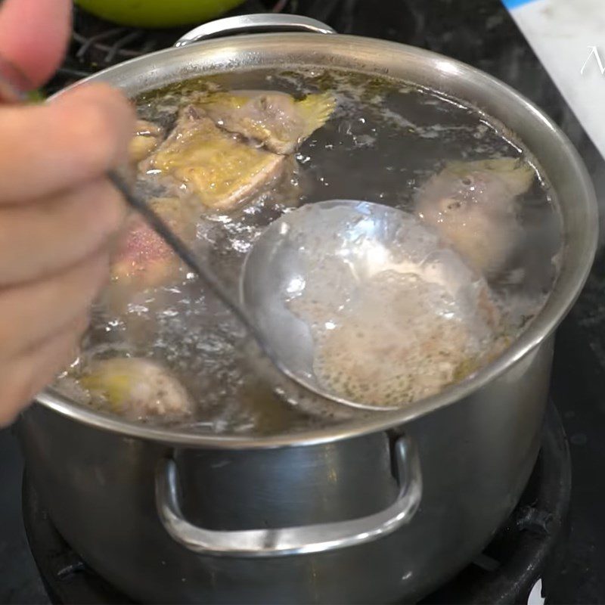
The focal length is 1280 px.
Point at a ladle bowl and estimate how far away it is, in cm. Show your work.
Pixel: (336, 272)
Endpoints: (247, 313), (429, 229)
Size in the image = √((429 − 247)² + (313 − 229)²) = 200 px
Physical size ≈ 8.5 cm
Depth = focal length × physical size ÷ size in the image = 1280 × 8.5 ÷ 200 = 54.4 cm
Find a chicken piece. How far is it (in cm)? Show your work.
Pixel: (212, 161)
Endpoints: (161, 144), (268, 181)
Size in the image = √((268 − 161)² + (181 − 144)²) = 113 px
Physical size ≈ 5.2 cm
Depth = focal length × physical size ÷ size in the image = 1280 × 5.2 ÷ 113 = 58.9 cm
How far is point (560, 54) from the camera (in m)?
0.74
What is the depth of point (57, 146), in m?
0.36
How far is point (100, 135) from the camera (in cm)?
36.7
